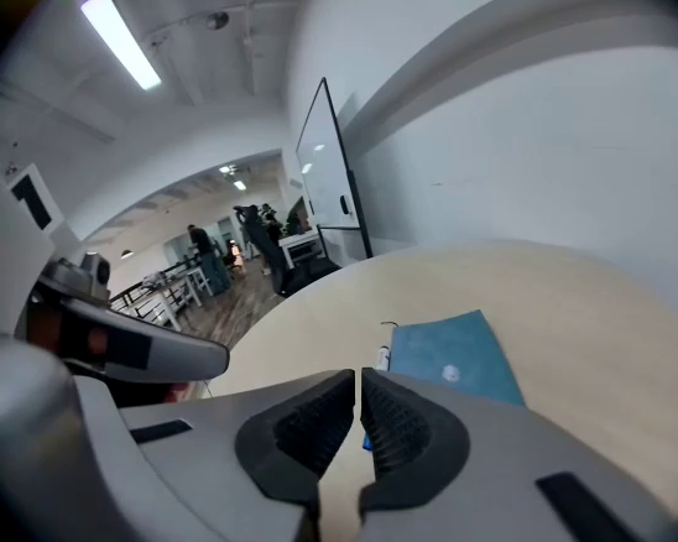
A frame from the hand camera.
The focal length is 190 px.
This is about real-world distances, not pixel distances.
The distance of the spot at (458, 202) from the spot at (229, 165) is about 128.2in.
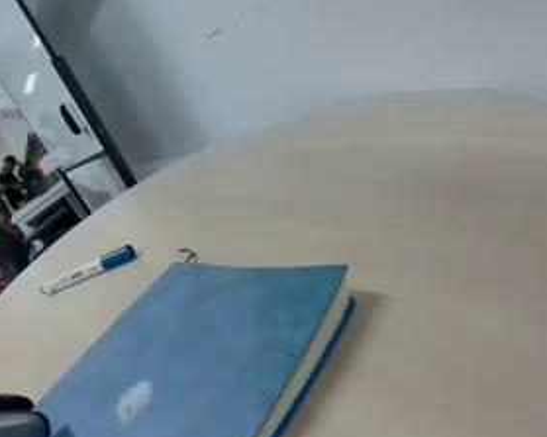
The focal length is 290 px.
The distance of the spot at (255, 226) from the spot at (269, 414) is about 7.1in.
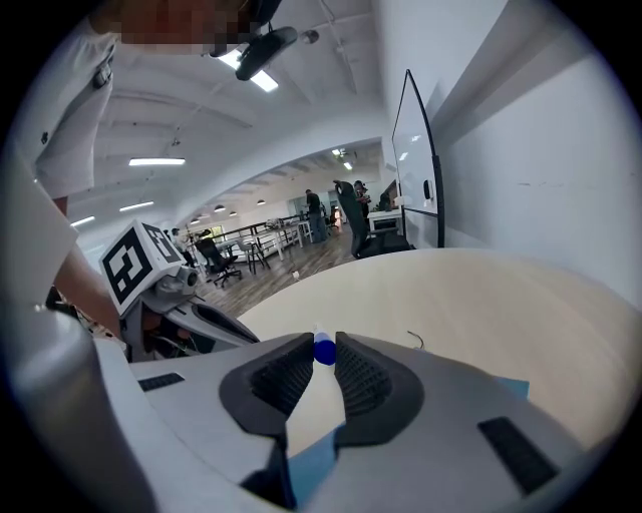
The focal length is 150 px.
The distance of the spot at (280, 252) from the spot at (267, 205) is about 89.4in.
